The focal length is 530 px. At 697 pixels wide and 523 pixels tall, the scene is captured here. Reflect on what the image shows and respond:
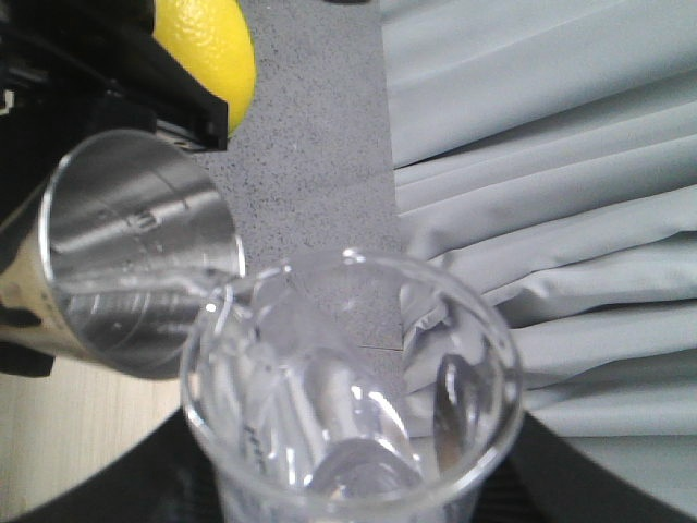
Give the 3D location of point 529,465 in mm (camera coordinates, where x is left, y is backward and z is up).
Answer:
(-24, -73, -29)

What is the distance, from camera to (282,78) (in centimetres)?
42.8

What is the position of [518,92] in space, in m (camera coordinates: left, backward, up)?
(-0.170, -0.547, 0.161)

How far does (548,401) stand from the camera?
0.480 m

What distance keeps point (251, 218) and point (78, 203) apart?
0.844 feet

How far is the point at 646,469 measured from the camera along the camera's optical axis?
461 millimetres

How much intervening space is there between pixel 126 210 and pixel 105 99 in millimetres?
36

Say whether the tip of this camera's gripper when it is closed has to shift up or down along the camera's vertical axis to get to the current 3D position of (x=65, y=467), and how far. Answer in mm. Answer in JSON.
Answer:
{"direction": "down", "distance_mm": 51}

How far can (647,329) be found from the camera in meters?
0.435

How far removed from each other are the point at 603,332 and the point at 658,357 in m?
0.043

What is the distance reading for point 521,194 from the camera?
0.513 meters

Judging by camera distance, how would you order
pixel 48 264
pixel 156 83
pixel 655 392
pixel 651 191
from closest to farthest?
pixel 48 264
pixel 156 83
pixel 655 392
pixel 651 191

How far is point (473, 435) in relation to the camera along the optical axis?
83 mm

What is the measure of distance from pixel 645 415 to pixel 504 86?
335 mm

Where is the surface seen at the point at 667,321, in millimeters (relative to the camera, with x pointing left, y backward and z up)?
(-251, -430, -58)

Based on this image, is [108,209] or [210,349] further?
[108,209]

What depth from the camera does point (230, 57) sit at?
237 mm

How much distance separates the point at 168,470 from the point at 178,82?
12.6cm

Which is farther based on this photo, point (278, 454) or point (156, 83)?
point (156, 83)

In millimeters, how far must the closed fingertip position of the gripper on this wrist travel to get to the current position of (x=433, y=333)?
71

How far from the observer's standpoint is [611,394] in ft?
1.498

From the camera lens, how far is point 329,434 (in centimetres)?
11.6

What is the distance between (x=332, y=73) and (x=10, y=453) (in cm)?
41.4

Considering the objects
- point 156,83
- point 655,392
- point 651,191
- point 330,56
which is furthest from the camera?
point 330,56

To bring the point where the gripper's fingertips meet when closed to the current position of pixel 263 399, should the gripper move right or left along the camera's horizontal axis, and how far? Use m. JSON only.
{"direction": "left", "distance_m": 0.018}

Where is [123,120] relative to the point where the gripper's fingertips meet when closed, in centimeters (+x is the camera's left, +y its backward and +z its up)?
(5.8, -1.8, 6.4)

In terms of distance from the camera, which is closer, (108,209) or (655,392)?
(108,209)
